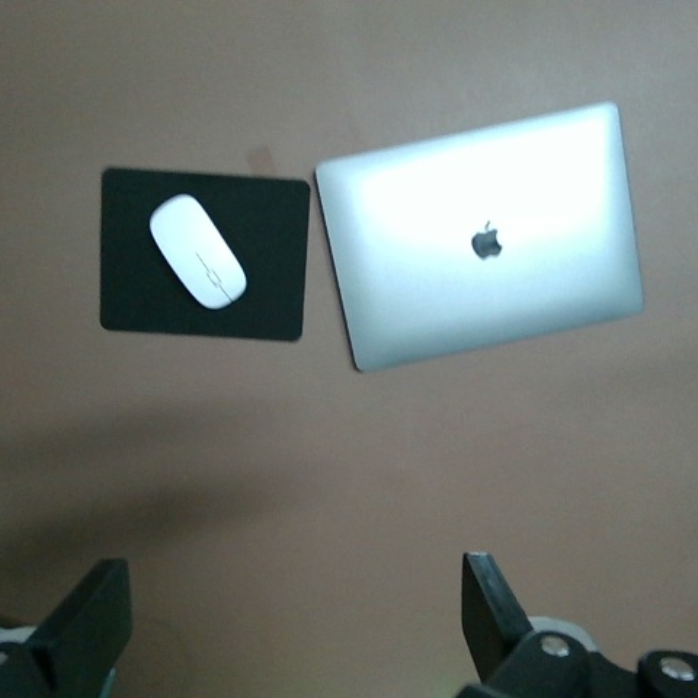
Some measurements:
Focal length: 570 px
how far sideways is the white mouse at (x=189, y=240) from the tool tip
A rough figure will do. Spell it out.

left one hundred thirty millimetres

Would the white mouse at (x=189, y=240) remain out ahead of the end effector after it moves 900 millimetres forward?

no

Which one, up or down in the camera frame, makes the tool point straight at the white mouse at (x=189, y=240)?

up

